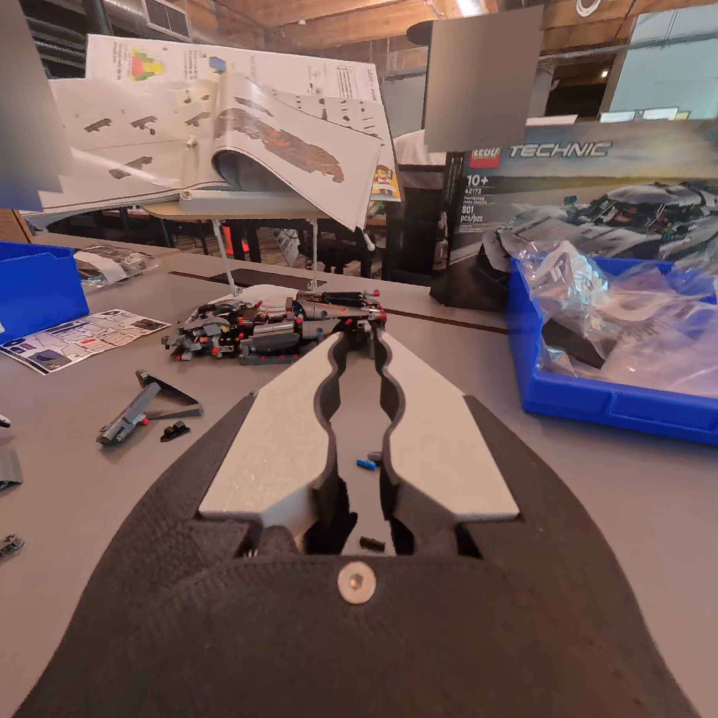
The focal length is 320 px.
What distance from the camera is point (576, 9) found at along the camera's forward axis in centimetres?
463.5

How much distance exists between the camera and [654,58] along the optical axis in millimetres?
4824

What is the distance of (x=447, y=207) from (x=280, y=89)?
323 mm

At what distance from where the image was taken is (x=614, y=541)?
200 millimetres

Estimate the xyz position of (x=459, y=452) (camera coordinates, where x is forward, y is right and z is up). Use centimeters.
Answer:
(7.6, 2.4, -2.3)

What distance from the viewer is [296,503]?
6.6 cm

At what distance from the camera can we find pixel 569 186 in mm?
432

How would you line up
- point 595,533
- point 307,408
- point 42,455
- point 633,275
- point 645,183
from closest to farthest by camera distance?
point 595,533
point 307,408
point 42,455
point 633,275
point 645,183

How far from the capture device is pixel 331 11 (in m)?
4.85

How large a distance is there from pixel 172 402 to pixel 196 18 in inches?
263.14

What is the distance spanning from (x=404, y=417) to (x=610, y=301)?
0.36 m

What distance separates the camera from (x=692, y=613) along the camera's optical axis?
0.17 metres

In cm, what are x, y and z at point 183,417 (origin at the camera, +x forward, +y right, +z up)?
(30.4, -16.9, -5.7)

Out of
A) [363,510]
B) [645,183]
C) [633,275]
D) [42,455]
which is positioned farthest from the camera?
[645,183]

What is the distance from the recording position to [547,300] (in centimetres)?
29.9

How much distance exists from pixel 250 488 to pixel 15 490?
29.2 centimetres

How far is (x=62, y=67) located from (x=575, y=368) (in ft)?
21.33

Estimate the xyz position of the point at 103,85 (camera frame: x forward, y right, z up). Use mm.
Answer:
(440, -349, 374)

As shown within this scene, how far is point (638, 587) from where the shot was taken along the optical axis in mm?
177

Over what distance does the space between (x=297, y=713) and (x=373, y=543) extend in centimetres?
17.3

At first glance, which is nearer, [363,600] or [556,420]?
[363,600]

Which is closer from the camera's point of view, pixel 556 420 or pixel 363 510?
pixel 363 510

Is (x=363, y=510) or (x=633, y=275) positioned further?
(x=633, y=275)
